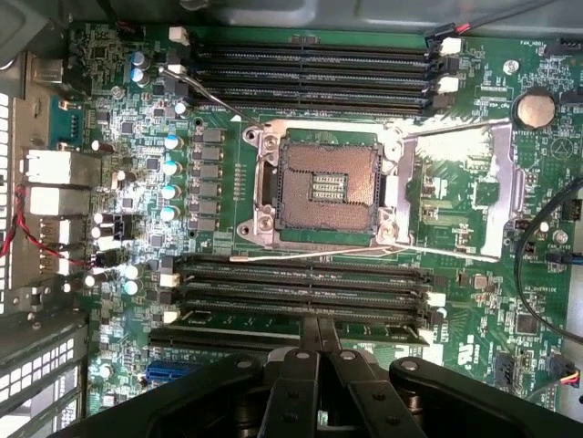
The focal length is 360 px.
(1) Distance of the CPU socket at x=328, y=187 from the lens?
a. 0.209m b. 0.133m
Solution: a. 0.209m
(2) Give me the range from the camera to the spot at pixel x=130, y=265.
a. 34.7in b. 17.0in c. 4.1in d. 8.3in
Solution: d. 8.3in
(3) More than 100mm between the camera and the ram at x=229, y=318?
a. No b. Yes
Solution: b. Yes
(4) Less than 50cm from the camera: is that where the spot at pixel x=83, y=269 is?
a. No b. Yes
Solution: b. Yes
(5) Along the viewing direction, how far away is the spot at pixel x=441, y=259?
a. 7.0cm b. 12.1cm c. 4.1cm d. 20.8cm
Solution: d. 20.8cm
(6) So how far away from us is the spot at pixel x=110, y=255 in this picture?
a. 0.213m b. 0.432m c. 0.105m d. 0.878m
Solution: a. 0.213m
